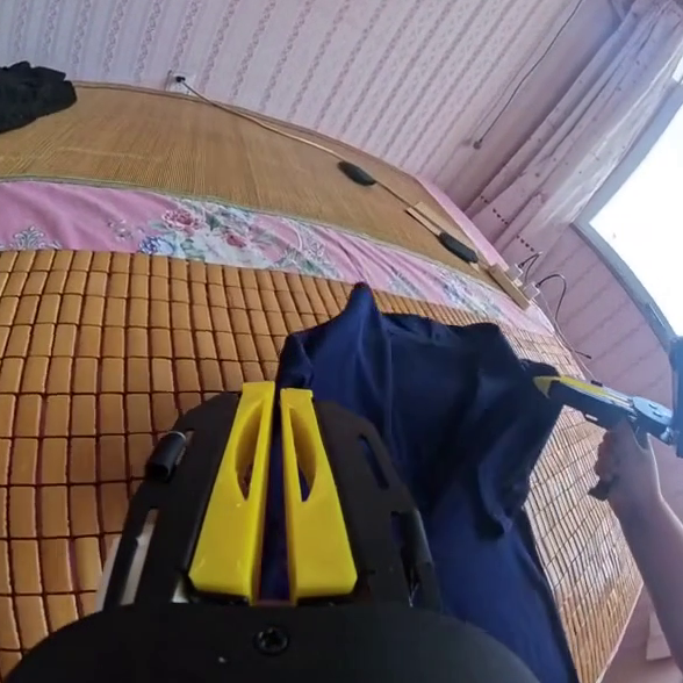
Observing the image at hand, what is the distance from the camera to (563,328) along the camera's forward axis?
185.3 cm

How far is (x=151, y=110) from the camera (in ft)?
2.740

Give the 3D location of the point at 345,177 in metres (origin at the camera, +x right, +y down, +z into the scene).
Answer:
(0.030, -0.596, 1.124)

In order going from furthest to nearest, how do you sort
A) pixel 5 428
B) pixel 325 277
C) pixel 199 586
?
pixel 325 277 → pixel 5 428 → pixel 199 586

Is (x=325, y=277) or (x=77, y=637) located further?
(x=325, y=277)

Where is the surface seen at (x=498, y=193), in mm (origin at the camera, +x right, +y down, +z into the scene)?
(1107, -1029, 2054)

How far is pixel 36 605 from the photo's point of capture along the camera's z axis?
121mm

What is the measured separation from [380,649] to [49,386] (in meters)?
0.358

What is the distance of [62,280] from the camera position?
317 mm

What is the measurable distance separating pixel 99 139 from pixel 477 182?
7.484ft

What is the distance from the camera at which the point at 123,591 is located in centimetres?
4.4

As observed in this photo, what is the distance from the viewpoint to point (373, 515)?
0.236ft

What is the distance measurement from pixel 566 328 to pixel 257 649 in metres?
2.320

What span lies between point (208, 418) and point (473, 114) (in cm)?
232.7

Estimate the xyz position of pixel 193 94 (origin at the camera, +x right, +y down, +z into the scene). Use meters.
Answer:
(-0.583, -1.106, 1.115)

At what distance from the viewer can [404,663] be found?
0.037 meters

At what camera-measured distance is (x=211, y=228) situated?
1.796ft

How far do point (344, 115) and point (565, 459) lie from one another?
1.762 meters

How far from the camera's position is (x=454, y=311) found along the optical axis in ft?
2.717

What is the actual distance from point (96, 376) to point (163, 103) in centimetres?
120.0

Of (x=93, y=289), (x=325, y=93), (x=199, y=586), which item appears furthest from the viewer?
(x=325, y=93)

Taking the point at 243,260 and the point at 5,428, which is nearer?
the point at 5,428

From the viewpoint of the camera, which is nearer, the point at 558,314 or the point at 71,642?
the point at 71,642
